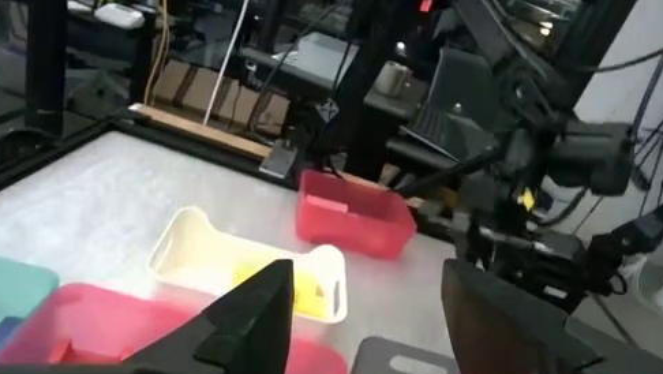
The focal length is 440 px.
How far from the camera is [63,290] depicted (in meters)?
0.36

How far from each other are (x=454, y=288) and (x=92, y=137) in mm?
782

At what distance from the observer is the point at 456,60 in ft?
5.72

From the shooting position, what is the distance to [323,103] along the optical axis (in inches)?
30.22

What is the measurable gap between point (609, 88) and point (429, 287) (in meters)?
2.59

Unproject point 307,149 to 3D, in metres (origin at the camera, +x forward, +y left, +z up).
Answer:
(0.805, 0.044, 0.067)

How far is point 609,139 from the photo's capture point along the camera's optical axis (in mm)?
446

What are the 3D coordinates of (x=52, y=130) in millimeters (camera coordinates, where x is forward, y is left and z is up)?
(1944, 1246, 252)

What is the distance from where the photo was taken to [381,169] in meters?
1.21

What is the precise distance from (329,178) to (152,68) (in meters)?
1.89

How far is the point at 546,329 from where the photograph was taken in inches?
2.72

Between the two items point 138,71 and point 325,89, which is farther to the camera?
point 138,71

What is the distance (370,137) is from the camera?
1.16m

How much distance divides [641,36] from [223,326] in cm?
313.3

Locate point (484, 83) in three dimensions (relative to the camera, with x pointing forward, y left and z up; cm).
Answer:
(174.6, -59.6, 40.0)

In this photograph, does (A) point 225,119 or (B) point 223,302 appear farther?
(A) point 225,119

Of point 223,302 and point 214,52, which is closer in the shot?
point 223,302

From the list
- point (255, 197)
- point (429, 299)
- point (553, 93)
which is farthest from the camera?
point (255, 197)

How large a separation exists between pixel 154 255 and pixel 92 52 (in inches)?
124.14

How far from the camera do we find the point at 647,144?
8.971 feet

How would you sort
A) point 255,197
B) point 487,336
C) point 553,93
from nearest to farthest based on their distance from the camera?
point 487,336 < point 553,93 < point 255,197

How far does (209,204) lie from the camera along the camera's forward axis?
68.8cm

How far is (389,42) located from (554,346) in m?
0.67
